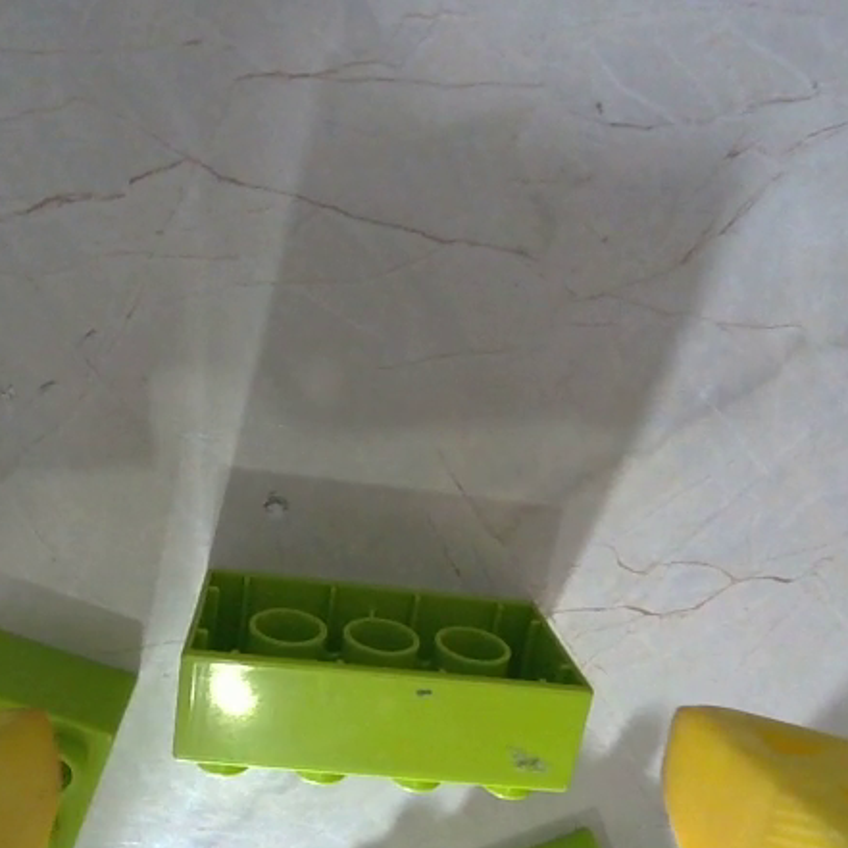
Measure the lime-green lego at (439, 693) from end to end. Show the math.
True span ~ 6.4 cm
Edges: (179, 667), (589, 708)
Span in pixels = sqrt((589 - 179)**2 + (708 - 667)**2) = 412 px
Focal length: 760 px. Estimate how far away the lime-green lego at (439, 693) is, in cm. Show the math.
Distance from the camera = focal length * true span / span in pixels = 760 * 6.4 / 412 = 11.8 cm
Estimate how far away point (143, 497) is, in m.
0.136
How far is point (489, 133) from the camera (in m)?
0.124
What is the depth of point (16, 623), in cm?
14.1
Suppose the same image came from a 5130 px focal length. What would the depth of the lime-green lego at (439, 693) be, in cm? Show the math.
Distance from the camera = focal length * true span / span in pixels = 5130 * 6.4 / 412 = 79.7 cm
